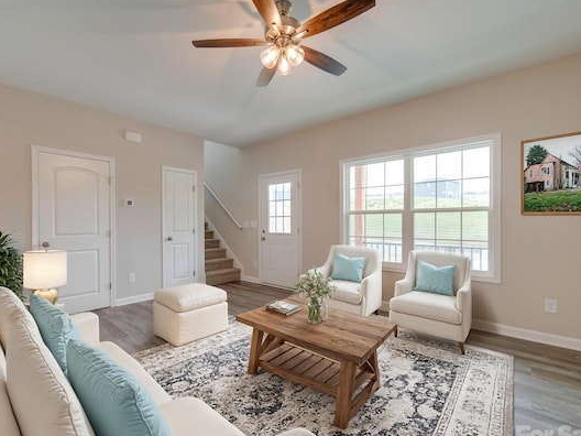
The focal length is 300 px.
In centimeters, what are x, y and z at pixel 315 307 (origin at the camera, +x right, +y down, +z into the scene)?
(18, 67, 223)

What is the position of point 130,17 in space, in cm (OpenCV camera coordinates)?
(-118, -147, 219)

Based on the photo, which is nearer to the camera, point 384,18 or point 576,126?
point 384,18

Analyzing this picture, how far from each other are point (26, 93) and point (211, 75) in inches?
88.9

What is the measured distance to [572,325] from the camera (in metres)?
2.86

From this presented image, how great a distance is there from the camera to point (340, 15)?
1.79 metres

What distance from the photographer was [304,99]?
367 cm

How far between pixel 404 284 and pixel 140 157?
394 cm

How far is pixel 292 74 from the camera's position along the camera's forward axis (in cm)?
305

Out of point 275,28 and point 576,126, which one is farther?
point 576,126

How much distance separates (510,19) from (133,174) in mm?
4422

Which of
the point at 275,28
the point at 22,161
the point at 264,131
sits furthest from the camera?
the point at 264,131

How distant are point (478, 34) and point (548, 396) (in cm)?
272

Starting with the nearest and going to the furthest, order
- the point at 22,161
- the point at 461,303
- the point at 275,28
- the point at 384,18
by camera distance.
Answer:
the point at 275,28 → the point at 384,18 → the point at 461,303 → the point at 22,161

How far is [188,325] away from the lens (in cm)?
279

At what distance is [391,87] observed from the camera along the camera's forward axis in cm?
341

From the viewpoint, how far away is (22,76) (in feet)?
9.88

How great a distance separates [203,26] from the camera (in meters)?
2.32

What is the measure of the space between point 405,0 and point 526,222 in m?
2.41

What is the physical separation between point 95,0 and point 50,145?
2.24 metres

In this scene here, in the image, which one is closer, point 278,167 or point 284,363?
point 284,363

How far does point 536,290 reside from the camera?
305cm

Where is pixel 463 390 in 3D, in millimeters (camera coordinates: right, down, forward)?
(1218, 1221, 2143)
